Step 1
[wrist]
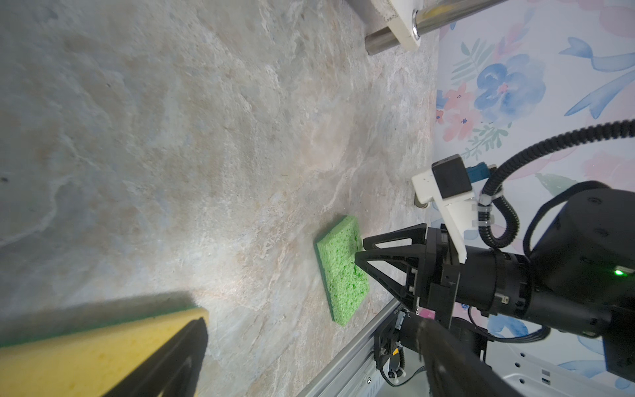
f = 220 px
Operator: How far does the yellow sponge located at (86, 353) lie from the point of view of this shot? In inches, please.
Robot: 4.2 inches
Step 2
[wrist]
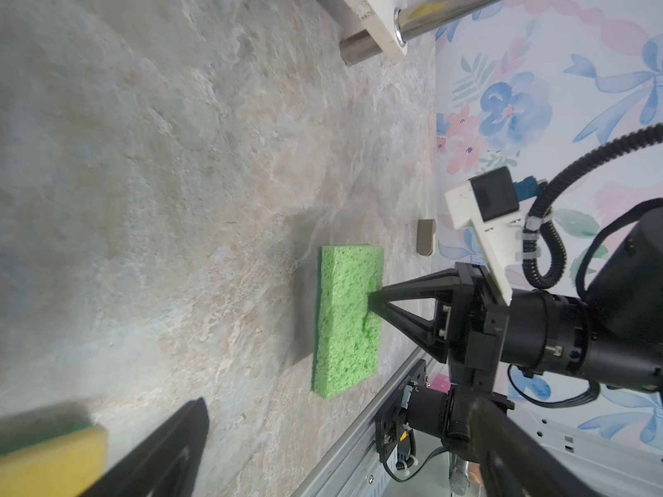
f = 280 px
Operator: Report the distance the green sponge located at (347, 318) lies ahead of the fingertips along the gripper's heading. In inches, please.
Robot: 4.9 inches
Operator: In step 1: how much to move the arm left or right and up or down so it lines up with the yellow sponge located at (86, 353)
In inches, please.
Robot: Left 4.3 inches / down 0.8 inches
